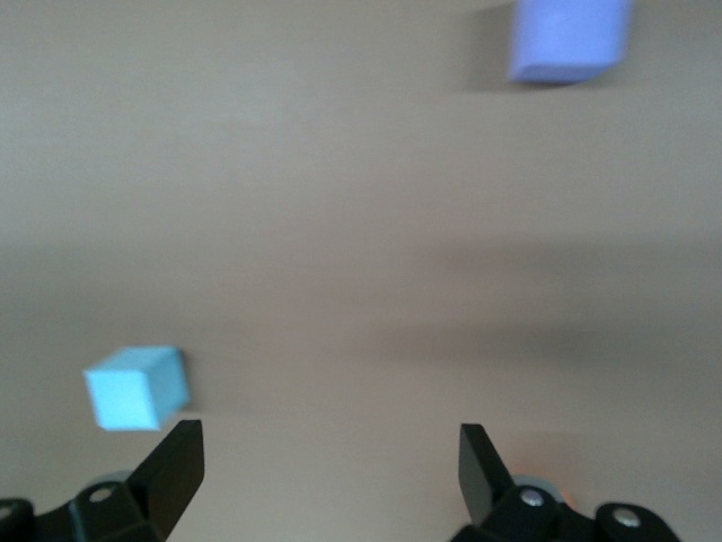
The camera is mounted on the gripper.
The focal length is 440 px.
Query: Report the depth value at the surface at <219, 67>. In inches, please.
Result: 15.3 inches
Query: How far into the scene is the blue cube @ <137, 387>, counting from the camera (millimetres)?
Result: 408 millimetres
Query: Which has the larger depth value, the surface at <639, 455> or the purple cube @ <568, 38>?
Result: The surface at <639, 455>
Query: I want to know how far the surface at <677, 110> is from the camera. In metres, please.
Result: 0.350 metres
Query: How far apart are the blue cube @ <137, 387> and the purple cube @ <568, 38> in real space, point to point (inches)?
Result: 18.0 inches
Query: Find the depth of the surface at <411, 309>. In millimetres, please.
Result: 418 millimetres
